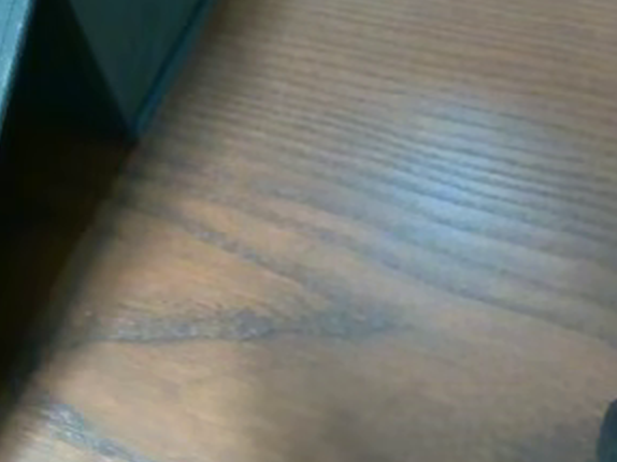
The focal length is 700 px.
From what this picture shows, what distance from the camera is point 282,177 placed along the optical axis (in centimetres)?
21.7

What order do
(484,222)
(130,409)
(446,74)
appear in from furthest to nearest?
(446,74), (484,222), (130,409)

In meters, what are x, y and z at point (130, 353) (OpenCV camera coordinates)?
(-0.050, 0.034, 0.193)

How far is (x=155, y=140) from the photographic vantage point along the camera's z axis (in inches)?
8.86

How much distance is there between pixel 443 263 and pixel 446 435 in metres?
0.05

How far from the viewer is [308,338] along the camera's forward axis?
19.4 centimetres

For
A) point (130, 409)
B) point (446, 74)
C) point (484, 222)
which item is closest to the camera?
point (130, 409)

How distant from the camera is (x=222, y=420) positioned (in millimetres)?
184

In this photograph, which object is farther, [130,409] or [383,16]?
[383,16]

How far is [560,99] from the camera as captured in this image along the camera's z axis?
0.23 m

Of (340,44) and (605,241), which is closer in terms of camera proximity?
(605,241)

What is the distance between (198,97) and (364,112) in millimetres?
56

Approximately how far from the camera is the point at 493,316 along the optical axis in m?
0.20

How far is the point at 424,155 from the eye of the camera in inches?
8.61

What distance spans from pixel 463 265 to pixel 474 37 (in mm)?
85

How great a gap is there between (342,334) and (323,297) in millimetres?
12

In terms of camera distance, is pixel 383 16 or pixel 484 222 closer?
pixel 484 222

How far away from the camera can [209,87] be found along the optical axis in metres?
0.23

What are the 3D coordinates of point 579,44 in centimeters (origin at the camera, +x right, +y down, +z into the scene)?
(8.9, -6.2, 23.7)

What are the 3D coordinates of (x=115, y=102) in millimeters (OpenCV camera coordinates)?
(-59, -39, 207)

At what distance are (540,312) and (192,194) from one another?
0.11 m

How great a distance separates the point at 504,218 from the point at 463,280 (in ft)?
0.08

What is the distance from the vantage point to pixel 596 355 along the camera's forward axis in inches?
7.46
